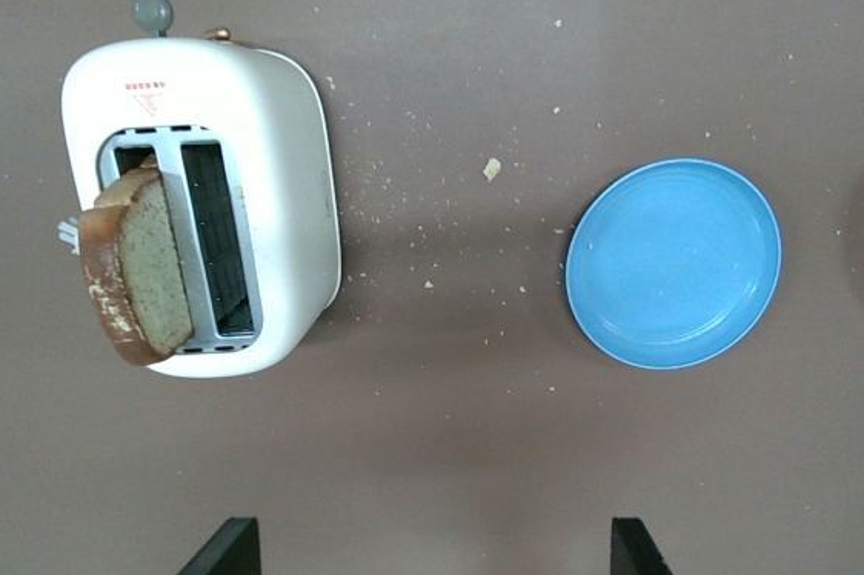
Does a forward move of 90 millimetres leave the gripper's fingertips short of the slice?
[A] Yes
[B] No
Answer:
[A]
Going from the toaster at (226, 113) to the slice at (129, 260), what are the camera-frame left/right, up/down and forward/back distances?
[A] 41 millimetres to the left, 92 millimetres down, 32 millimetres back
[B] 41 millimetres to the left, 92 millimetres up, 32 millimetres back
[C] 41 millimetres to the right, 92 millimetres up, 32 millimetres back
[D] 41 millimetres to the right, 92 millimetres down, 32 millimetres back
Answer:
[A]
